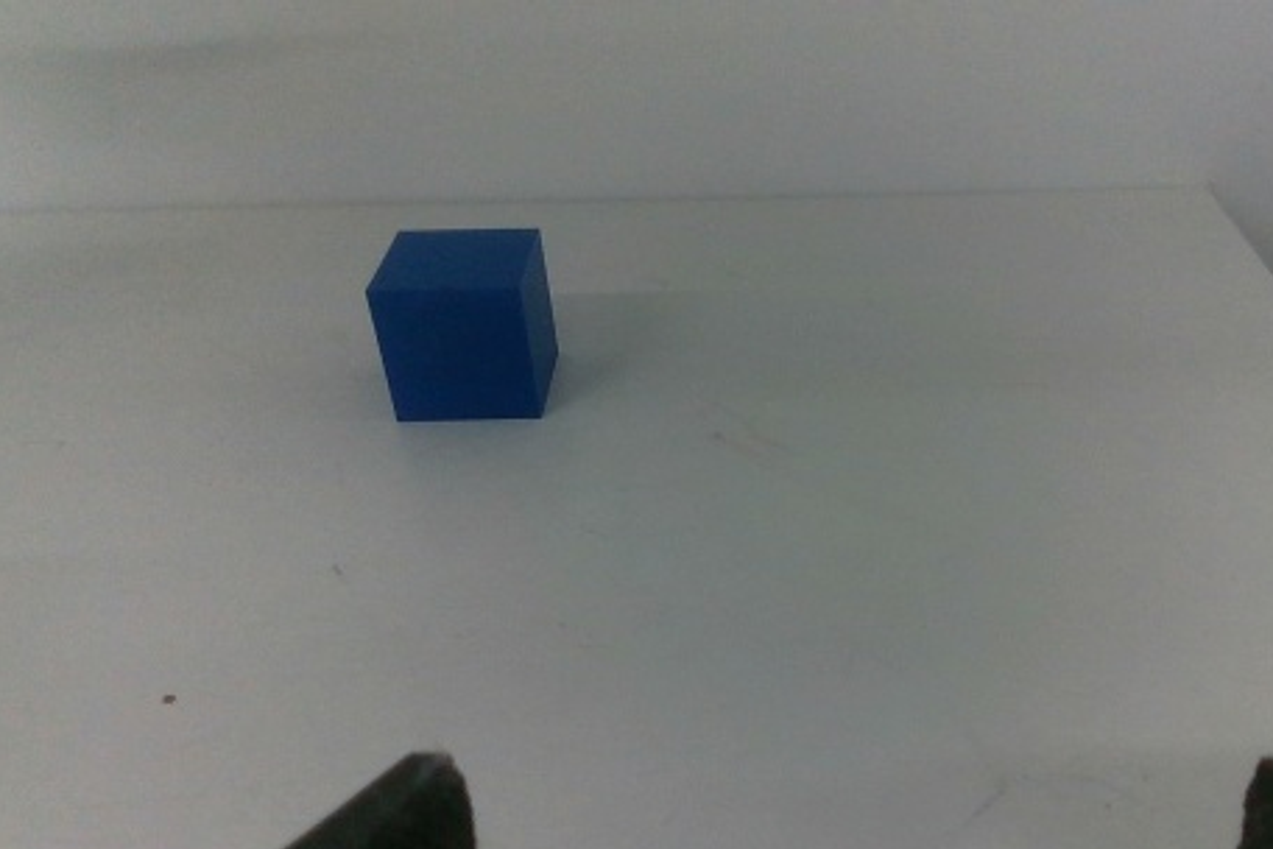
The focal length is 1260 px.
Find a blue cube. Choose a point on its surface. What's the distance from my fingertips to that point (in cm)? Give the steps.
Where the fingertips would meet: at (864, 836), depth ≈ 11.9 cm
Blue cube: at (462, 319), depth ≈ 43.2 cm
Ahead = object depth − fingertip depth = 43.2 − 11.9 = 31.3 cm
Right of the fingertips ≈ -12.0 cm
Down from the fingertips ≈ -9.3 cm
Straight-line distance = √(ahead² + right² + down²) = √(31.3² + (-12.0)² + (-9.3)²) = 34.8 cm
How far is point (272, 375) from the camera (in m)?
0.48
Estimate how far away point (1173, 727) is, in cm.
32.9
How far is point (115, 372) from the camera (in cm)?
48.6
